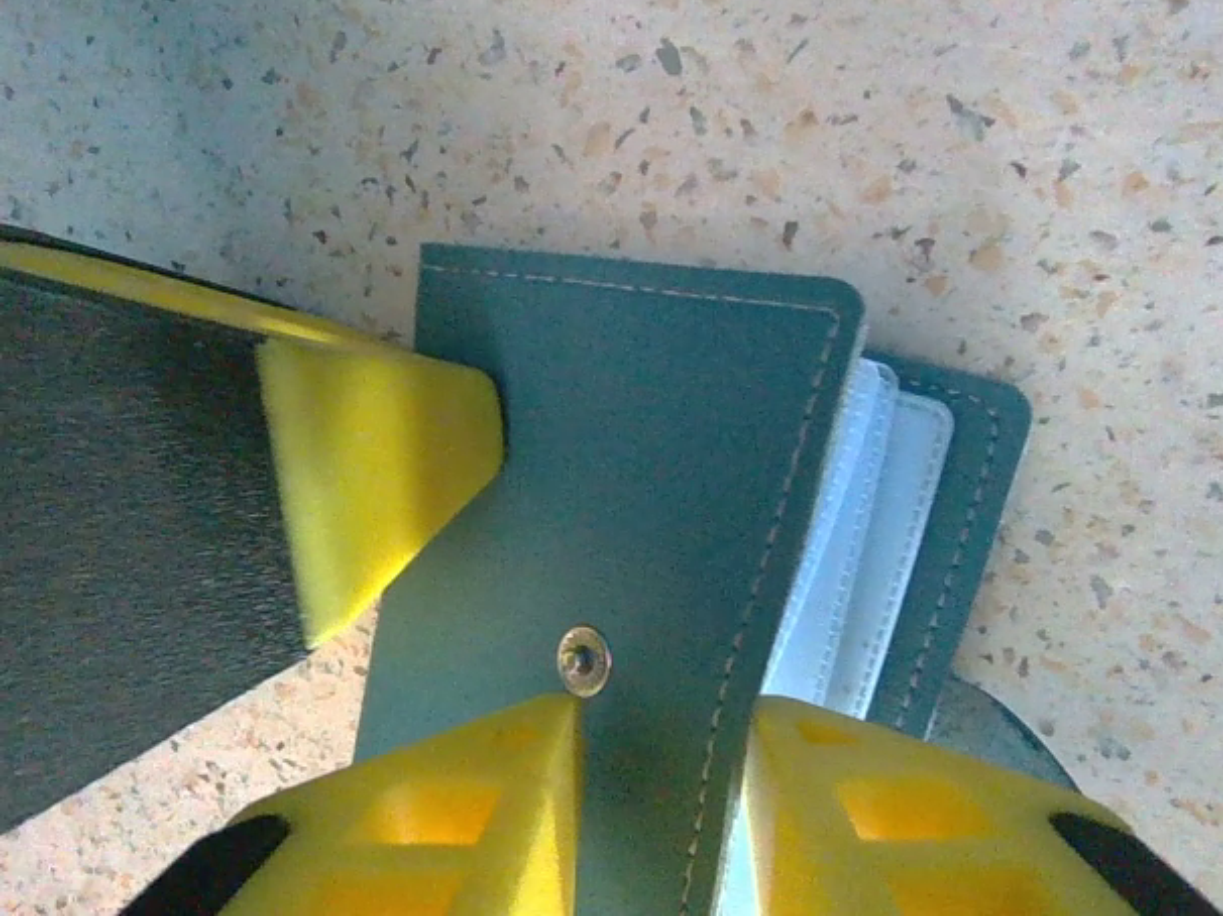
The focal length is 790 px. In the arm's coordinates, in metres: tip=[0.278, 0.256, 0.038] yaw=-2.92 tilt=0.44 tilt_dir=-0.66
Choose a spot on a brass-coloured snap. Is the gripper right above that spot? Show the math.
Brass-coloured snap: pixel (584, 658)
Spot straight below the gripper: (669, 717)
Error right in the picture ≈ -0.013 m
Error up in the picture ≈ 0.004 m
Picture right, in the arm's axes = (cos(yaw), sin(yaw)) = (cos(-2.92), sin(-2.92)) = (-0.976, -0.220)
Picture up, in the arm's axes = (-sin(yaw), cos(yaw)) = (0.220, -0.976)
Move = error right × picture right + error up × picture up = -0.013 × (-0.976, -0.220) + 0.004 × (0.220, -0.976) = (0.014, -0.001) m
Goal = tip + move = (0.278, 0.256) + (0.014, -0.001) = (0.292, 0.255) m
Length of the move = √(0.014² + (-0.001)²) = 0.014 m
Lined up (within 0.02 m)? 0.014 < 0.02, so yes
